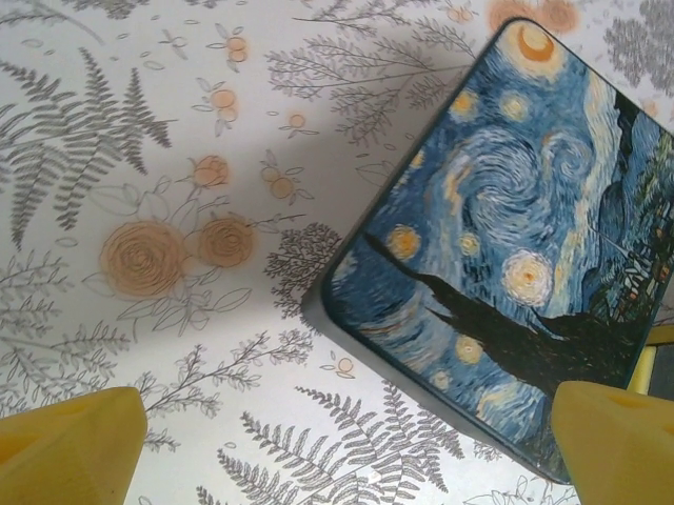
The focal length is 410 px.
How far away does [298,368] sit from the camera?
211 mm

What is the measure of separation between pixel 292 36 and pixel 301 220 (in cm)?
11.7

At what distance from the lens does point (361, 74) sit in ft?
0.835

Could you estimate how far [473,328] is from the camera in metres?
0.158

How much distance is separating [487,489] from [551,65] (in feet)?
0.719

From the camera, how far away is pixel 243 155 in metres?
0.227

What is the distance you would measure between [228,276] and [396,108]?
144 mm

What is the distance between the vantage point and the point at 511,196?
172 mm

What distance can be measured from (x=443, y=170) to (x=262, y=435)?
151mm

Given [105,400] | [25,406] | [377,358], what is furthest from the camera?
[25,406]

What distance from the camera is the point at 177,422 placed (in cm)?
19.4

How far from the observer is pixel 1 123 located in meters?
0.202

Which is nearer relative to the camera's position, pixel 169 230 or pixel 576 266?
pixel 576 266

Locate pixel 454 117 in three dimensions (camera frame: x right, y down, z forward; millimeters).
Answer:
(48, -57, 173)

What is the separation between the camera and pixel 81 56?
8.58 inches

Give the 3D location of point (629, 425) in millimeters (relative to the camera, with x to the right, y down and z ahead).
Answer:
(50, 30, 70)

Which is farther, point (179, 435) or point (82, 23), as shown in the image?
point (82, 23)

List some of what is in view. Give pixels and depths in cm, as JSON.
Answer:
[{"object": "flowered table", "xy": [126, 137], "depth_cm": 21.5}]
